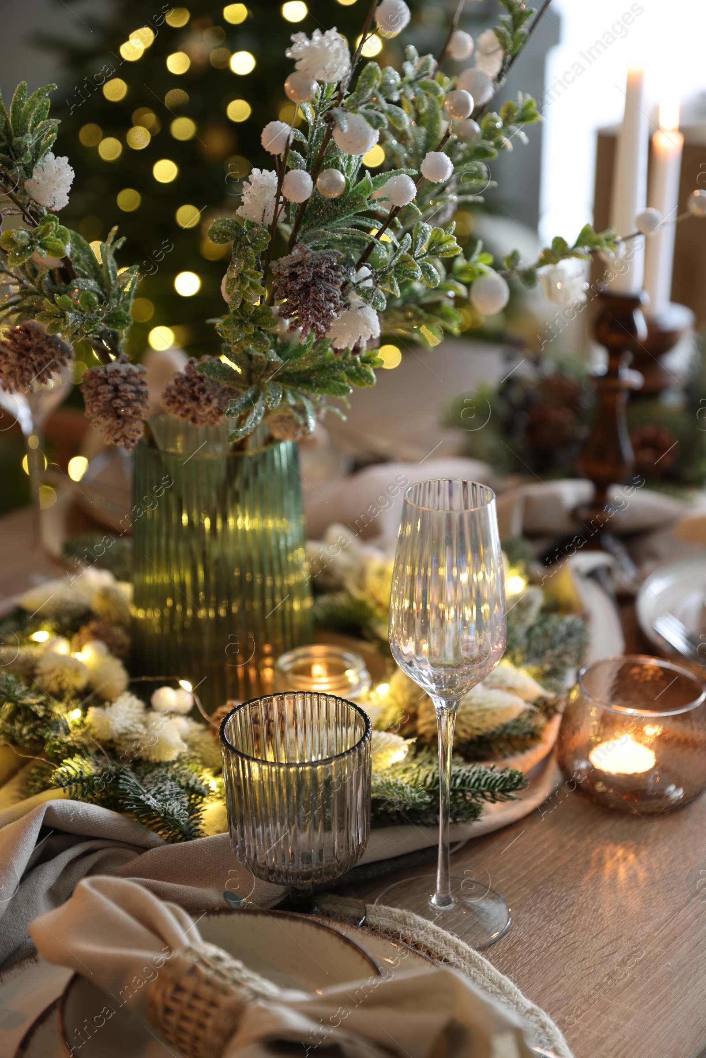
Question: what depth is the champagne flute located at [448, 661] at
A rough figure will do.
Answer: Approx. 77 centimeters.

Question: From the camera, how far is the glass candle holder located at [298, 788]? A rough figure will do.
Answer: Approx. 74 centimeters.

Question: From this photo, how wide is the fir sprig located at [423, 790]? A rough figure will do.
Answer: Approx. 4 centimeters.

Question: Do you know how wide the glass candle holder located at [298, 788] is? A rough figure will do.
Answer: Approx. 7 centimeters.

